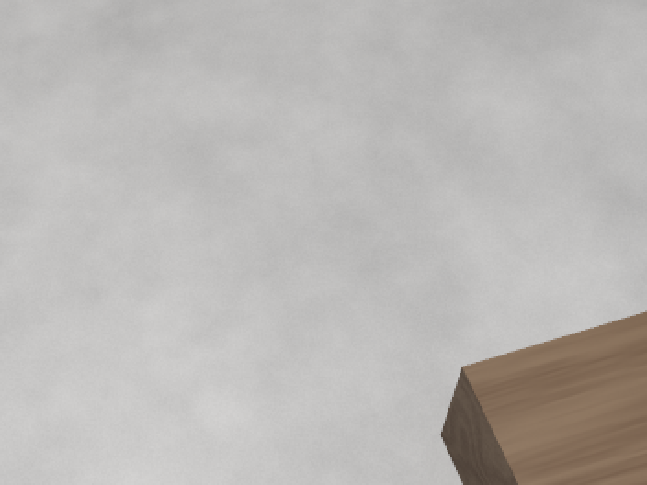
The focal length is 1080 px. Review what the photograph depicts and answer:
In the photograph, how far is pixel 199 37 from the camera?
1.511ft

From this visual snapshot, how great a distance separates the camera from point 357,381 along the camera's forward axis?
1.221ft

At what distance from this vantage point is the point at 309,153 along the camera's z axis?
0.427m

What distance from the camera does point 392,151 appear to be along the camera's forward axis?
429mm

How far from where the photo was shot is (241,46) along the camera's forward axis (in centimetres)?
45.8

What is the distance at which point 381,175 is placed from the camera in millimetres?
422

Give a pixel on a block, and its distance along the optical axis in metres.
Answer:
(587, 441), 0.310 metres

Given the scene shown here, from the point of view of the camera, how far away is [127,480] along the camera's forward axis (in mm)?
348
